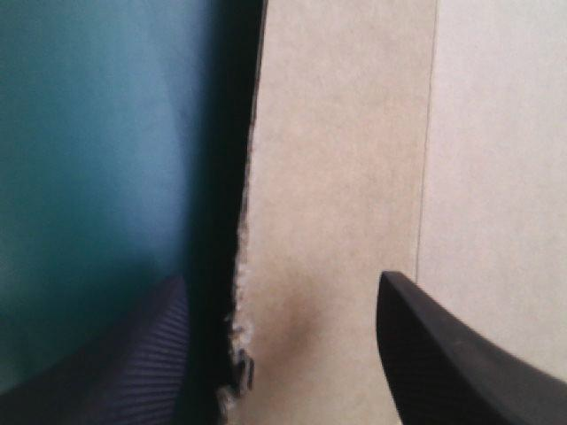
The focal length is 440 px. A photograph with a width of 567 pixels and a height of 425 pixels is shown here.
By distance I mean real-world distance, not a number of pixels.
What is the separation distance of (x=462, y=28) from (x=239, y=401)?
17.9cm

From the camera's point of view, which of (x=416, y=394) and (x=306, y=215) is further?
(x=306, y=215)

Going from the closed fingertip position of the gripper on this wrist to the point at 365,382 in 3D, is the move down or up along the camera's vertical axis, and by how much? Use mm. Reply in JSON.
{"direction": "down", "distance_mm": 35}

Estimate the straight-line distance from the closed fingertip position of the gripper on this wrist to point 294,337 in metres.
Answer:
0.017

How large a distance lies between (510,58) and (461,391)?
188 mm

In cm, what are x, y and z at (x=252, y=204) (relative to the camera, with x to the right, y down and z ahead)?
(-0.8, 0.4, 11.9)

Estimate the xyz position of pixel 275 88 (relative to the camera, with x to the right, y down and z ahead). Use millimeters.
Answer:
(-1, -30, 127)

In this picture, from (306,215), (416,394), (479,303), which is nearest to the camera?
(416,394)

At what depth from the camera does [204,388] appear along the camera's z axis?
0.146 meters

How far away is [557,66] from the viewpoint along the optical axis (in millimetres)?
223

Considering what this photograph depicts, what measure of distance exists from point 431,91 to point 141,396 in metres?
0.164

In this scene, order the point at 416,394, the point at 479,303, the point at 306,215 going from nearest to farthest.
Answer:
1. the point at 416,394
2. the point at 306,215
3. the point at 479,303

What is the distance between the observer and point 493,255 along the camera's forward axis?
204mm

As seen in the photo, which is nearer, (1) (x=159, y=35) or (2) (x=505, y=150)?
(1) (x=159, y=35)

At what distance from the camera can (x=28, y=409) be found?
62mm

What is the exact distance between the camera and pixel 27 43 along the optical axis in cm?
13.1

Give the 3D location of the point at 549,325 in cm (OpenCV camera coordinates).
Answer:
(13.2, 6.6, 21.7)

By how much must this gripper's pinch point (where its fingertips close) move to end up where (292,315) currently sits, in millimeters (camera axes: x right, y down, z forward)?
(2, 6, 10)

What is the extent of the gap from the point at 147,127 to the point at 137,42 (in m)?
0.028

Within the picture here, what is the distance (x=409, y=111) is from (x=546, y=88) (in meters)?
0.091

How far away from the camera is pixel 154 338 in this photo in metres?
0.091

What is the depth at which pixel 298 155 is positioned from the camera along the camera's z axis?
13.3 centimetres

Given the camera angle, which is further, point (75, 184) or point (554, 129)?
point (554, 129)

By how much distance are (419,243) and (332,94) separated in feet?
0.265

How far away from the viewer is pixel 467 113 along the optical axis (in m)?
0.200

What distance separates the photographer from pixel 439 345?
0.081 metres

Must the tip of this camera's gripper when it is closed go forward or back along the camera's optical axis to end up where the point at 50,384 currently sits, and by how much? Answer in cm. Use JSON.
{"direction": "back", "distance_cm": 5.1}
